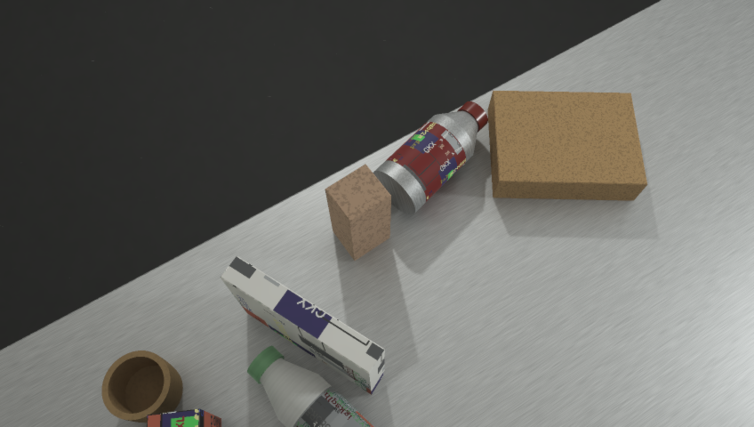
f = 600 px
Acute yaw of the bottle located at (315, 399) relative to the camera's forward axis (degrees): 48
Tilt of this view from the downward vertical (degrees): 25
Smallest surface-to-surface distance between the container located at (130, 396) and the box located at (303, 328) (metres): 0.075
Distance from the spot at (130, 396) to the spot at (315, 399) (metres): 0.166
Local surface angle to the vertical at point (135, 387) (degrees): 90
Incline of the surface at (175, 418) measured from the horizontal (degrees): 0
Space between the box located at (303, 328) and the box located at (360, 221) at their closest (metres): 0.074
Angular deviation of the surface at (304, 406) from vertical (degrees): 84
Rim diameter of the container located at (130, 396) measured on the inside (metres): 0.045
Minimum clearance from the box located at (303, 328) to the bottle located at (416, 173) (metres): 0.138
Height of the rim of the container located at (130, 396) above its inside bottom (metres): 0.032
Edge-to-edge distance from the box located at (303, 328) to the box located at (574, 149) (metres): 0.203
